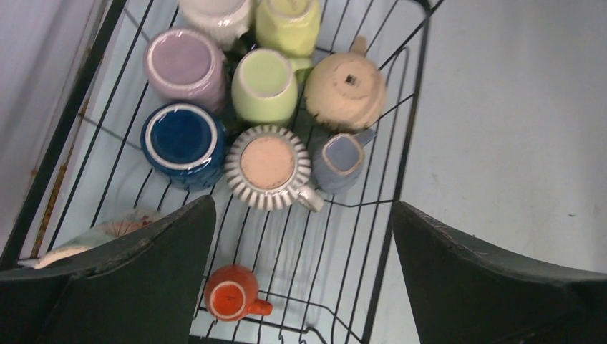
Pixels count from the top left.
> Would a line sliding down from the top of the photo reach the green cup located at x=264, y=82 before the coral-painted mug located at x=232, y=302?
yes
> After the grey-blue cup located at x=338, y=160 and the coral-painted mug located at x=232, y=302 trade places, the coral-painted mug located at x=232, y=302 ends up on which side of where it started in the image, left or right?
right
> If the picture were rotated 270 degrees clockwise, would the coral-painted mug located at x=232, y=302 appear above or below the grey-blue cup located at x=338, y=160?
below
